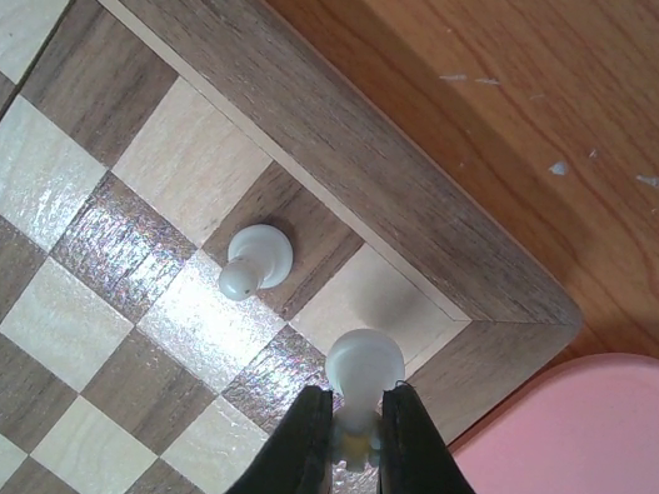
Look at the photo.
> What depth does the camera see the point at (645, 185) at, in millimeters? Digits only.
128
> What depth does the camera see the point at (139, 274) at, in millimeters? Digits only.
132
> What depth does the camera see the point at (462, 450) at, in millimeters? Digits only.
143
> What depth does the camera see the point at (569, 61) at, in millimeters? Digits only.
123
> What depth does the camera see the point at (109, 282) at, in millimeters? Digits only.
134
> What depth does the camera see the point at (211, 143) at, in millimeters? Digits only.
118
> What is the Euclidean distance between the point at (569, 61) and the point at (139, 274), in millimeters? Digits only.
126
